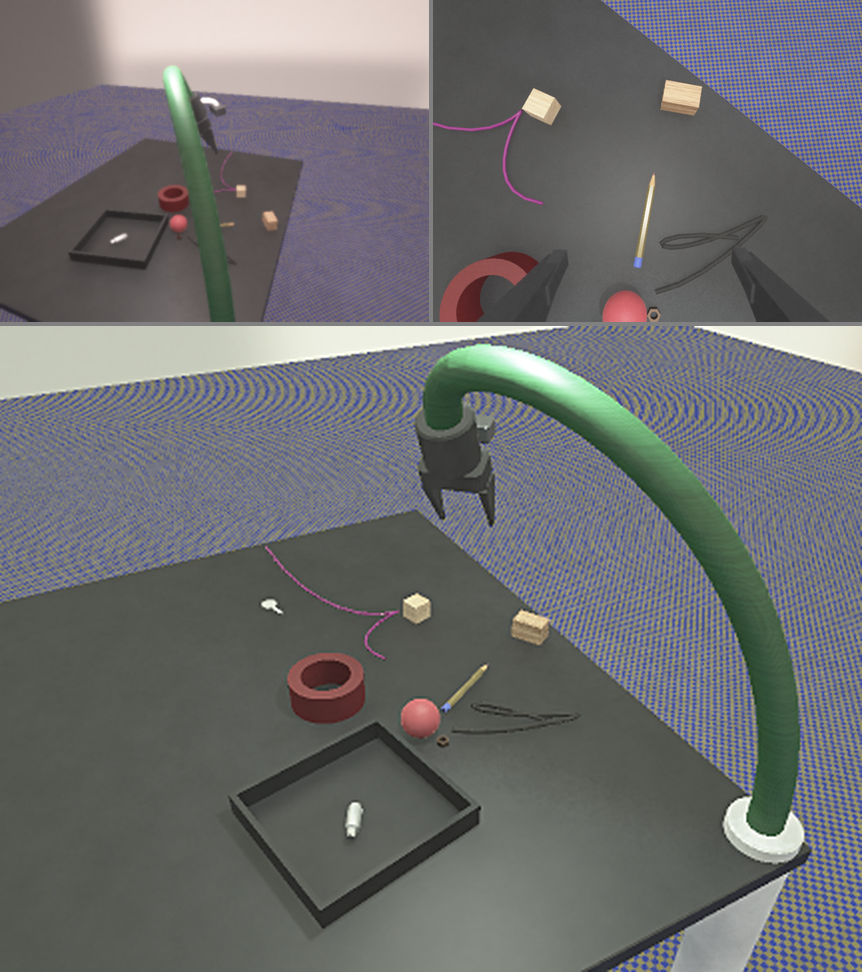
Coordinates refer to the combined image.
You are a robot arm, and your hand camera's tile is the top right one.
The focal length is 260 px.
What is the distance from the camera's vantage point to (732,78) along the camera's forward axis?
114.2 centimetres

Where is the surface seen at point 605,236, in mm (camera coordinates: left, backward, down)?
(61, -380, 109)

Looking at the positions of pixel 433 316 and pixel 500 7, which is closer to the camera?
pixel 433 316

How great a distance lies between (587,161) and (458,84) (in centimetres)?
23.8

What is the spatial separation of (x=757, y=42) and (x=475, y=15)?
1115mm

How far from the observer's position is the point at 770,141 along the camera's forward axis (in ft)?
1.36

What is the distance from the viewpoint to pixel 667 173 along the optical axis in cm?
39.9

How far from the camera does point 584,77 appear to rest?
0.42 meters

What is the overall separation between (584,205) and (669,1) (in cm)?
114.2

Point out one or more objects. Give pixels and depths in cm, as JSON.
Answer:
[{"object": "block", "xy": [681, 98], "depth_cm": 38.1}, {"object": "cube", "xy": [542, 107], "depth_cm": 37.3}, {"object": "pencil", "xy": [644, 223], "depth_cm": 37.6}, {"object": "nut", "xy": [654, 318], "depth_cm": 35.9}, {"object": "ball", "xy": [625, 308], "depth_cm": 31.8}]

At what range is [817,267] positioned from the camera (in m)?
0.38

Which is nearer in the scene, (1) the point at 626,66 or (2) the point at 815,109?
(1) the point at 626,66

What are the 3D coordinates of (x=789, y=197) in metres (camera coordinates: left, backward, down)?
(-0.216, -0.400, 0.056)

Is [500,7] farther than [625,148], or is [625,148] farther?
[500,7]

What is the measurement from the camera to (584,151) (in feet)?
1.31

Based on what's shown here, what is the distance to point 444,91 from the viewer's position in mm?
407

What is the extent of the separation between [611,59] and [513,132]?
191mm

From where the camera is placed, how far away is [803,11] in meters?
1.21
